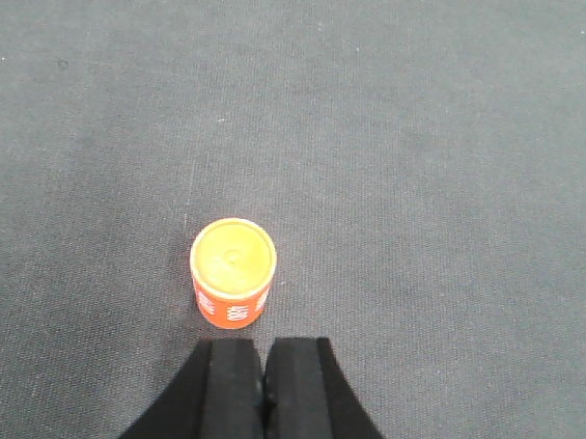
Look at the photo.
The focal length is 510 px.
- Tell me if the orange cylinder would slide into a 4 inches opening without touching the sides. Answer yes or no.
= Yes.
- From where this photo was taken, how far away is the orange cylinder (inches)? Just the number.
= 10.5
